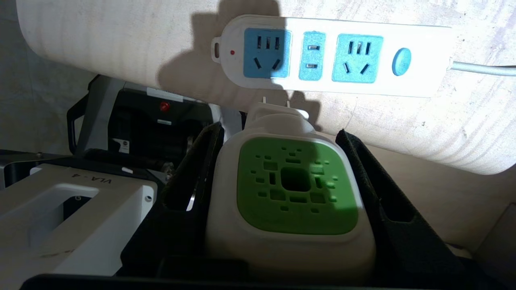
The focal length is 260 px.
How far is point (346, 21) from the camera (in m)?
0.18
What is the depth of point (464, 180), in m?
1.10
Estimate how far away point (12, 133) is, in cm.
100.8
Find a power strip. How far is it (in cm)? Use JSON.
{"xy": [334, 56], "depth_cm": 18.4}
